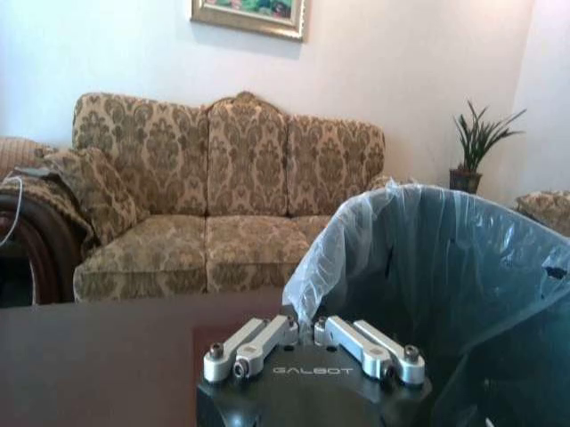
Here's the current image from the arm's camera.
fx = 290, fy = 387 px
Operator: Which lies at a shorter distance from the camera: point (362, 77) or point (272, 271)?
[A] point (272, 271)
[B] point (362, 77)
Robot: [A] point (272, 271)
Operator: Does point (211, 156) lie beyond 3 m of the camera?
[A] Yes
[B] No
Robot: [B] No
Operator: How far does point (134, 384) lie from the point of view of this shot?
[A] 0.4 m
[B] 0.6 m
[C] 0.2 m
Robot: [B] 0.6 m
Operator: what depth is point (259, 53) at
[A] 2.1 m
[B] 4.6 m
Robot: [A] 2.1 m
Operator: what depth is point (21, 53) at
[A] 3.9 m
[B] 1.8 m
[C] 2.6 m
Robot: [B] 1.8 m
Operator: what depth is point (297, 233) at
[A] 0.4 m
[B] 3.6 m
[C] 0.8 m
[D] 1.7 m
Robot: [D] 1.7 m
